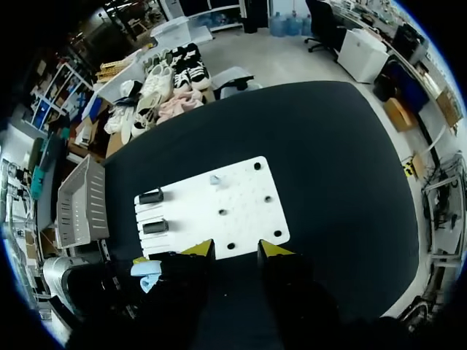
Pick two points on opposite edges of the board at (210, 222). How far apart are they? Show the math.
Physical size ≈ 16.0 cm
Endpoints: (196, 175), (221, 259)
Size in pixels = √((221 - 196)² + (259 - 175)²) = 88 px
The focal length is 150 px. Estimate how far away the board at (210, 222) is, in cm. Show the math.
Depth = focal length × physical size / size in pixels = 150 × 16.0 / 88 = 27.3 cm
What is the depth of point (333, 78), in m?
1.213
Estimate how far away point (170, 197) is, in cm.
28.5
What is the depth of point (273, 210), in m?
0.253
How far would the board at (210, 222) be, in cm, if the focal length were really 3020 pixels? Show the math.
Depth = focal length × physical size / size in pixels = 3020 × 16.0 / 88 = 549.1 cm
